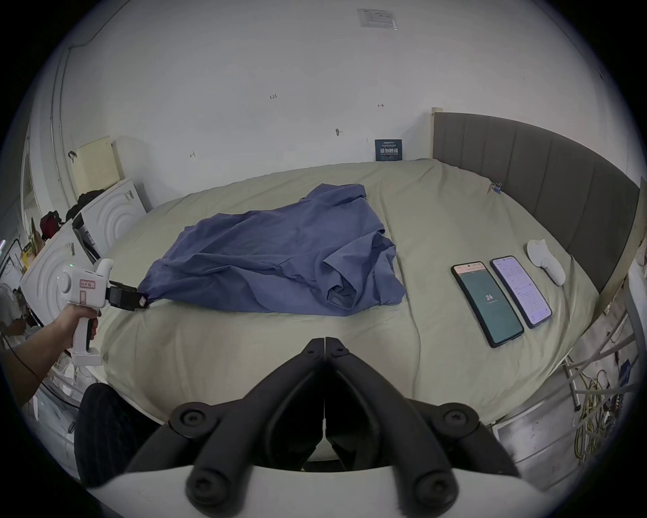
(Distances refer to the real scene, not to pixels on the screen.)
For the log: distance between point <429, 193> and point <476, 250>?
Answer: I'd say 27.1 centimetres.
Given point <310, 305> and point <429, 193>, return the one closer to the camera.
Answer: Point <310, 305>, it seems.
Q: distance between point <310, 305> and point <312, 208>?
Answer: I get 26.8 centimetres.
How far apart, point to point, are point <347, 195> and point <269, 104>?
Answer: Around 88.7 centimetres.
Let me know the depth of point <226, 356>.
Answer: Depth: 22.4 centimetres.
Between point <476, 250> and point <312, 208>, how much farther out is the latter?
Answer: by 13.7 centimetres
Estimate how far from the lens point <347, 195> is.
Answer: 49.2 centimetres.
